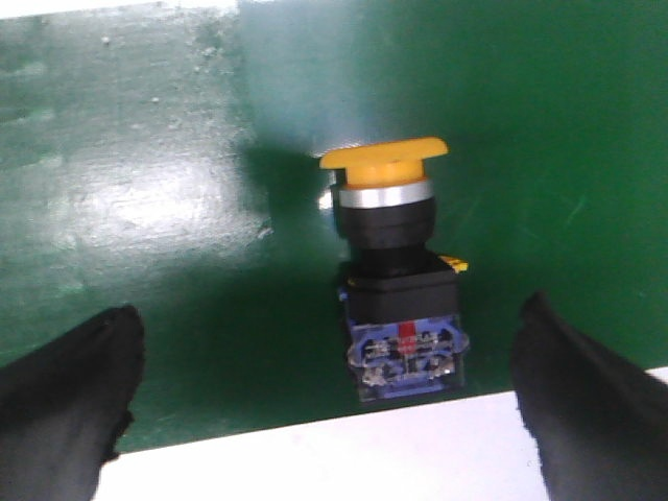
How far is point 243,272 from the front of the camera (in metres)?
0.18

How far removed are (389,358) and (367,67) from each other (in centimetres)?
9.6

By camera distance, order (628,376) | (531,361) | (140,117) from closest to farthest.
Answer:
(628,376), (531,361), (140,117)

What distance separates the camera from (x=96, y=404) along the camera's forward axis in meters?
0.09

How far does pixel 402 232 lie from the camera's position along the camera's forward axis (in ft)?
0.49

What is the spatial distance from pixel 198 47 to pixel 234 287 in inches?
3.16

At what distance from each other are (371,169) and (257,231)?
49 mm

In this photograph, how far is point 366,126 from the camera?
0.17 meters

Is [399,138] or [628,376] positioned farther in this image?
[399,138]

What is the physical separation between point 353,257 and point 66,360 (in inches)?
4.34

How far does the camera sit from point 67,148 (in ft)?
0.55

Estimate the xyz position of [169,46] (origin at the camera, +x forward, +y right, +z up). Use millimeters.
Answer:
(166, -53, 58)

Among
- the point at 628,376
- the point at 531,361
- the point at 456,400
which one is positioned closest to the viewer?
the point at 628,376

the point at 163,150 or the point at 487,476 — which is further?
the point at 487,476

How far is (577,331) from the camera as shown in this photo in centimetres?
8.7

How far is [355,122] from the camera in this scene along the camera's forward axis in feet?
0.57

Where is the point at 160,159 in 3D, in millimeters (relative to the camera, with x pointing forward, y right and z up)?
(170, -58, 23)

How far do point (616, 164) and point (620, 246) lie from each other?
3.0cm

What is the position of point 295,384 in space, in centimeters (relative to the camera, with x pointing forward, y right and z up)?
(18.3, -1.4, -5.6)

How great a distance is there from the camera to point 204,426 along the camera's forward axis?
0.18 meters

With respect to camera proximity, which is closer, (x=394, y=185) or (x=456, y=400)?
(x=394, y=185)

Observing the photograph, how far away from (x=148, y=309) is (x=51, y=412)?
103 millimetres

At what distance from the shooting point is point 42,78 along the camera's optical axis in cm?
16.4
